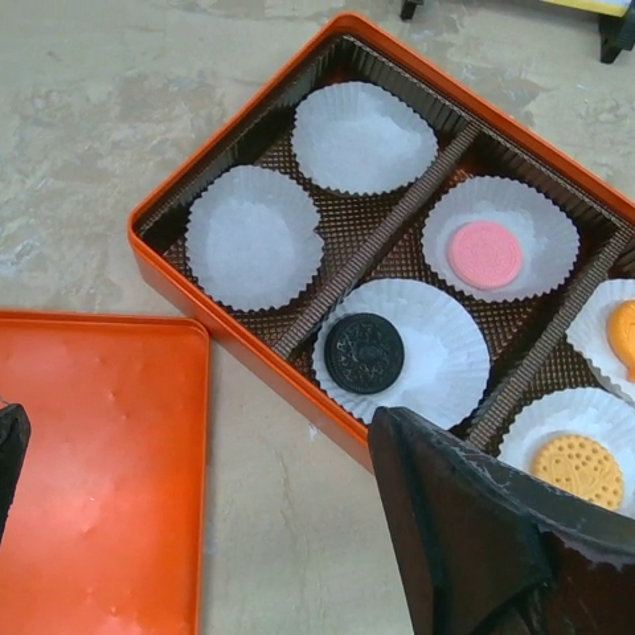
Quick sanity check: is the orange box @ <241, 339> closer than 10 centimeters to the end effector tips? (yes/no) no
